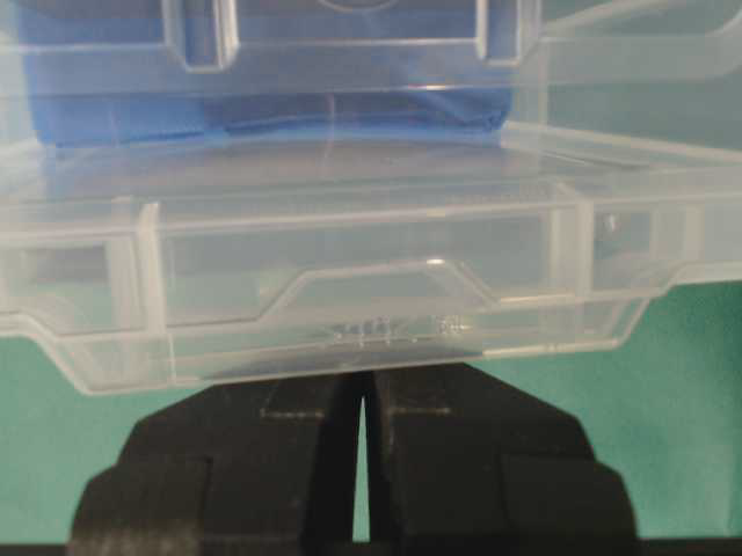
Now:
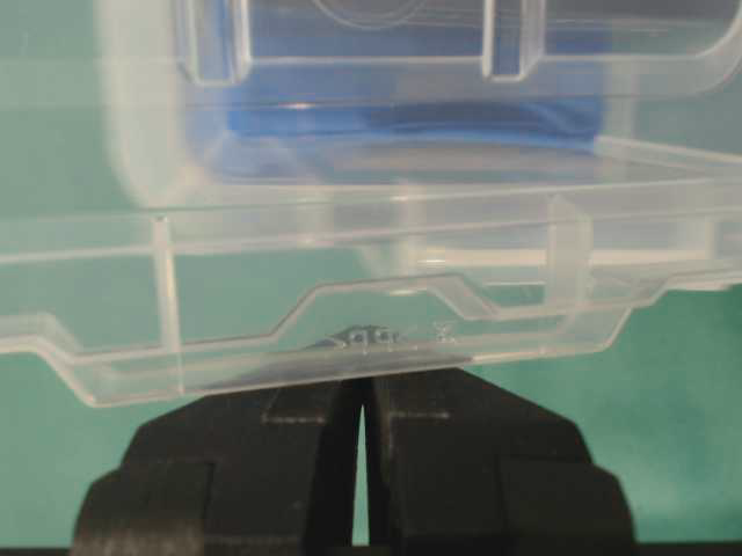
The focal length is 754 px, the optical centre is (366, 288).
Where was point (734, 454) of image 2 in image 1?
[697, 466]
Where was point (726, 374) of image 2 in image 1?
[682, 376]
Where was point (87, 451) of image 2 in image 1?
out of view
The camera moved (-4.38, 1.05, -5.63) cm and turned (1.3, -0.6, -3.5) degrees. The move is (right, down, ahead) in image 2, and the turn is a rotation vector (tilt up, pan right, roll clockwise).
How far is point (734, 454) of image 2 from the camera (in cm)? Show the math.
Match in image 1: (697, 466)
Lens distortion: small
Without the rotation = (697, 466) rotated by (-1.3, 0.6, 3.5) degrees = (696, 505)
Disparity in y = 505 - 454 = 51 px
Pixels from centre = 505 - 288 = 217 px
Depth = (focal length · move down - pixels from centre · move ahead) / disparity = (754 · 1.05 - 217 · (-5.63)) / 51 = (791.7 - (-1221.71)) / 51 = 2013.41 / 51 = 39.5 cm
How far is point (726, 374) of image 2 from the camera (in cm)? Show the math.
Match in image 1: (682, 376)
Lens distortion: small
Without the rotation = (682, 376) rotated by (-1.3, 0.6, 3.5) degrees = (686, 413)
Disparity in x = 686 - 726 = -40 px
Pixels from centre = 686 - 366 = 320 px
Depth = (focal length · move right - pixels from centre · move ahead) / disparity = (754 · (-4.38) - 320 · (-5.63)) / (-40) = (-3302.52 - (-1801.6)) / (-40) = -1500.92 / (-40) = 37.5 cm
